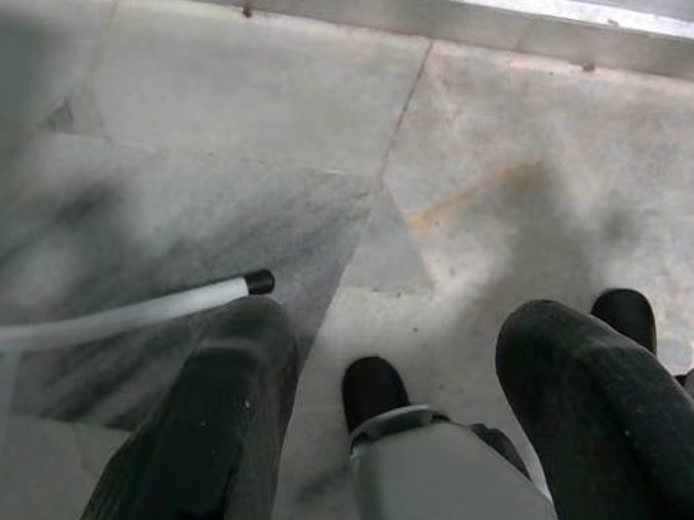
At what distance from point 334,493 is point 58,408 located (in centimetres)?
32.3

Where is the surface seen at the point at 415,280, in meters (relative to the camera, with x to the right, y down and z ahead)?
(0.077, 0.024, 0.647)

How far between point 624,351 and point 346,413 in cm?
58.4

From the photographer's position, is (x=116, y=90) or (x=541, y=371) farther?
(x=116, y=90)

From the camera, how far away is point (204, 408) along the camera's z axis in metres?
0.065

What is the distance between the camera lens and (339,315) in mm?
648

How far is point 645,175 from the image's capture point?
0.650 m

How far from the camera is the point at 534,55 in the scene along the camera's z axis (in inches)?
26.10

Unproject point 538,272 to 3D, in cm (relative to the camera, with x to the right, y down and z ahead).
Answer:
(21.4, 1.5, 64.5)

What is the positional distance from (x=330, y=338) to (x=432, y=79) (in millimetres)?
312

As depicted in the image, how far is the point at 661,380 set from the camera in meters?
0.069

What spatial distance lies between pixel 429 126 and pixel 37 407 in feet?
1.767

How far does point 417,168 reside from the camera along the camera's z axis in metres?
0.653

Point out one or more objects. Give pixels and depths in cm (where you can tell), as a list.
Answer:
- marble floor (250, 92): 66.2 cm
- white cable (79, 330)

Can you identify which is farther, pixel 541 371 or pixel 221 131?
pixel 221 131

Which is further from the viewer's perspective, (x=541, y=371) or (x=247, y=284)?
(x=247, y=284)

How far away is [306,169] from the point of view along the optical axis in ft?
2.156

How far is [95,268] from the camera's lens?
2.161 ft
